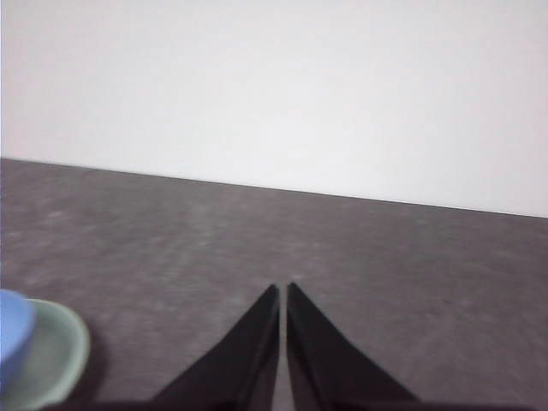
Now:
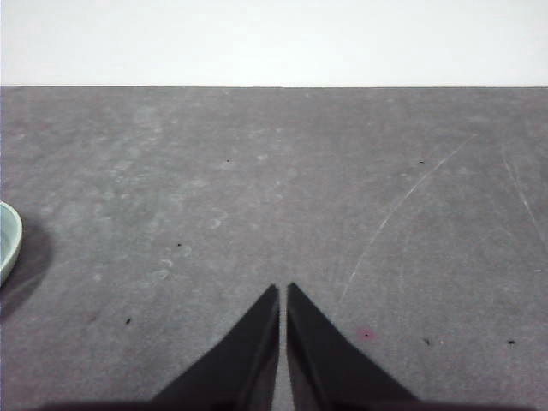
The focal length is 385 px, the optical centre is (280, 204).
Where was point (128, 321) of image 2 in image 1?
out of view
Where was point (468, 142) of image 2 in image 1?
[499, 282]
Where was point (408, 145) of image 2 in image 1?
[439, 279]
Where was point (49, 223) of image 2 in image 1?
[105, 333]
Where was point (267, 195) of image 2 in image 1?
hidden
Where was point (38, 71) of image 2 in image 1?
[110, 159]
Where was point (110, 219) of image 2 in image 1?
[158, 335]
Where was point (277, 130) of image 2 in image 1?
[315, 245]
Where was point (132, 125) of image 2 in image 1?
[185, 225]
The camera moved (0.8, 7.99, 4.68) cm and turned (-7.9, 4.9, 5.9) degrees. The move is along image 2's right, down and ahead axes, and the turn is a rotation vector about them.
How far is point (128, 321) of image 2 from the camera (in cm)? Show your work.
Match in image 1: out of view, so can't triangulate
Estimated depth ~ 26.1 cm
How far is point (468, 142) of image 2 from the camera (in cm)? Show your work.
Match in image 1: (499, 282)
Lens distortion: small
Corrected for the turn = (499, 282) rotated by (7.9, -4.9, -5.9) degrees = (458, 206)
Shift in y = 206 - 142 = 64 px
Pixels from centre = 206 - 204 = 2 px
Depth = (focal length * move down - pixels from centre * move ahead) / shift = (385 * 7.99 - 2 * 4.68) / 64 = (3076.15 - 9.36) / 64 = 3066.79 / 64 = 47.9 cm
